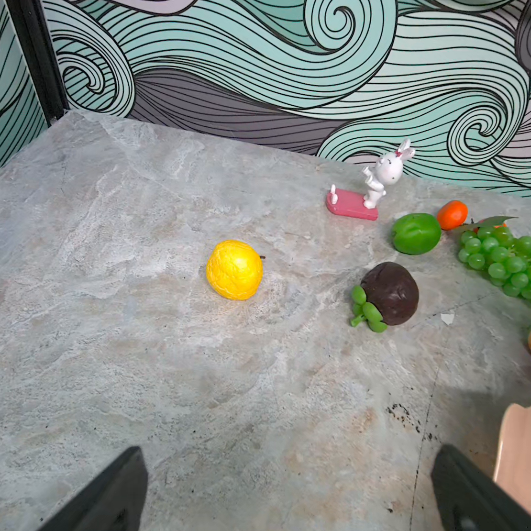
If a sheet slid horizontally across the camera's lens and covered the yellow fruit near (234, 264) before the round dark-brown fruit near (390, 286), which side did it come in from, right or left?
left

Which direction, right or left, do you sweep the yellow fruit near (234, 264) to get it closer to the gripper, as the camera sees it?
right

Which side of the image, left or right, is farther from the round dark-brown fruit near (390, 286)?
left

